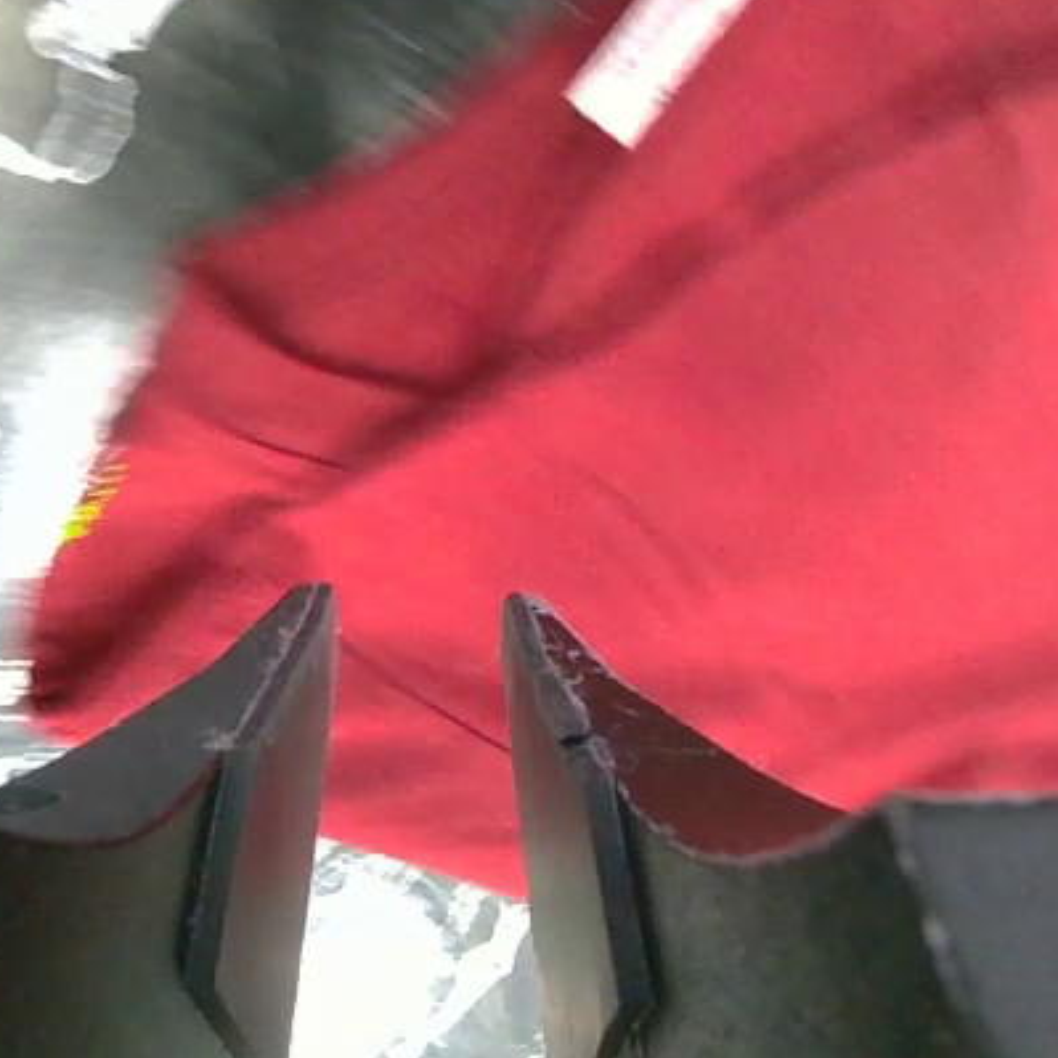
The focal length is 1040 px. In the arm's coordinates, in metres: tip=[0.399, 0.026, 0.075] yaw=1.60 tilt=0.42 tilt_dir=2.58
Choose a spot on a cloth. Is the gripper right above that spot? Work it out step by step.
Cloth: at (855, 393)
Going straight down, the gripper lands at: (347, 434)
Gap right in the image ≈ 0.106 m
Gap up in the image ≈ 0.001 m
Image right, in the arm's axes = (cos(yaw), sin(yaw)) = (cos(1.60), sin(1.60)) = (-0.029, 1.000)
Image up, in the arm's axes = (-sin(yaw), cos(yaw)) = (-1.000, -0.029)
Move = gap right * image right + gap up * image up = 0.106 * (-0.029, 1.000) + 0.001 * (-1.000, -0.029) = (-0.004, 0.106) m
New position = tip + move = (0.399, 0.026) + (-0.004, 0.106) = (0.395, 0.132) m
Length of the move = sqrt((-0.004)^2 + 0.106^2) = 0.106 m
Lined up (within 0.02 m)? 0.106 >= 0.02, so no
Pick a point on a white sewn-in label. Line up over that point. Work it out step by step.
White sewn-in label: at (666, 33)
Going straight down, the gripper lands at: (347, 434)
Gap right in the image ≈ 0.055 m
Gap up in the image ≈ 0.071 m
Image right, in the arm's axes = (cos(yaw), sin(yaw)) = (cos(1.60), sin(1.60)) = (-0.029, 1.000)
Image up, in the arm's axes = (-sin(yaw), cos(yaw)) = (-1.000, -0.029)
Move = gap right * image right + gap up * image up = 0.055 * (-0.029, 1.000) + 0.071 * (-1.000, -0.029) = (-0.073, 0.053) m
New position = tip + move = (0.399, 0.026) + (-0.073, 0.053) = (0.326, 0.079) m
Length of the move = sqrt((-0.073)^2 + 0.053^2) = 0.090 m
Lined up before the move (within 0.02 m)? 0.090 >= 0.02, so no
